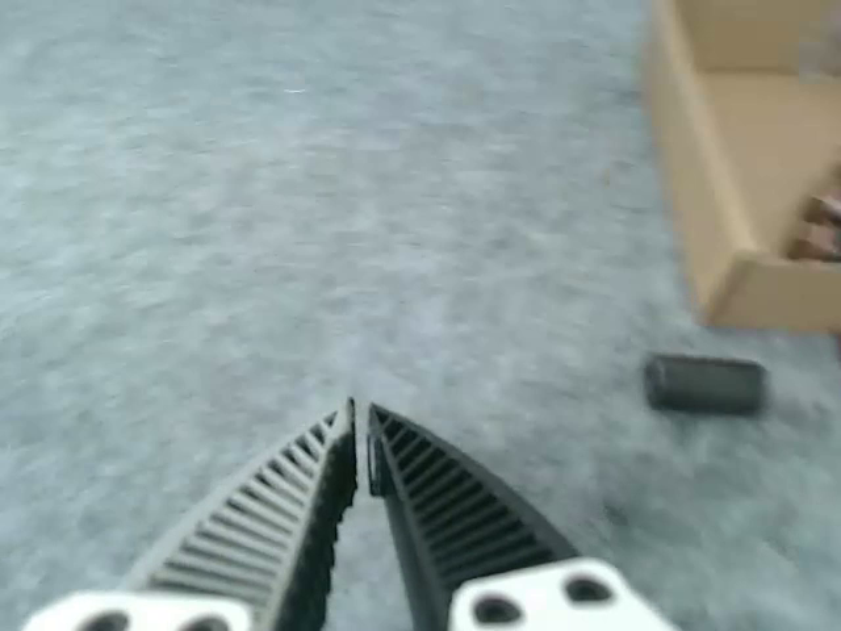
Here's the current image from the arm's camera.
Q1. The sleeve at pixel (703, 384): how wide? Answer in mm.
A1. 17 millimetres

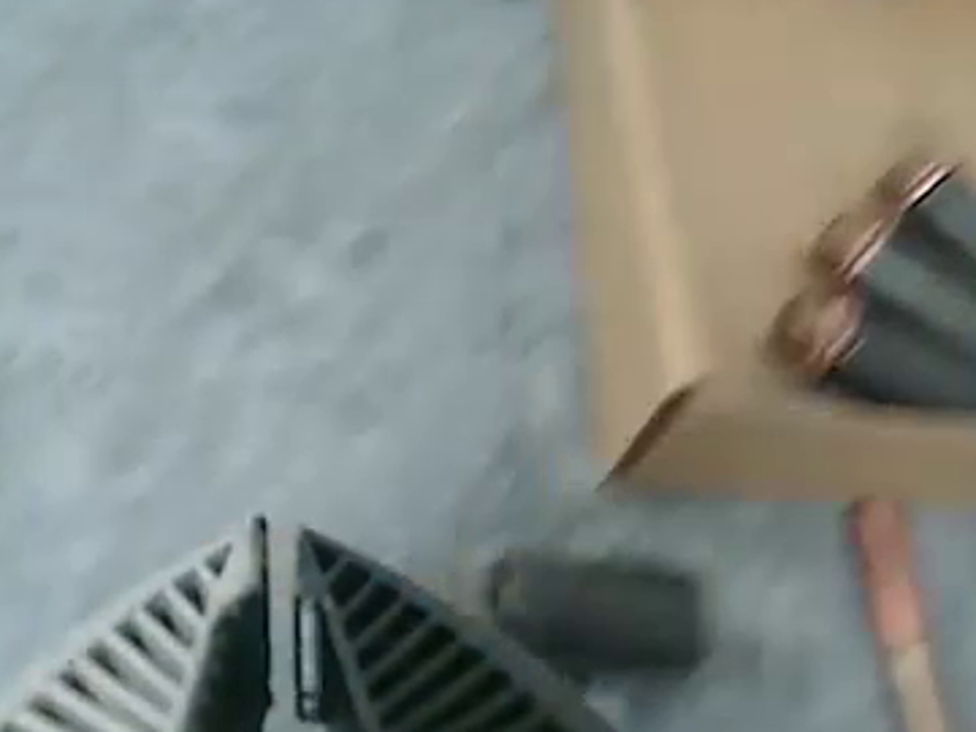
Q2. The loose black sleeve at pixel (605, 614): how wide? Answer in mm.
A2. 16 millimetres

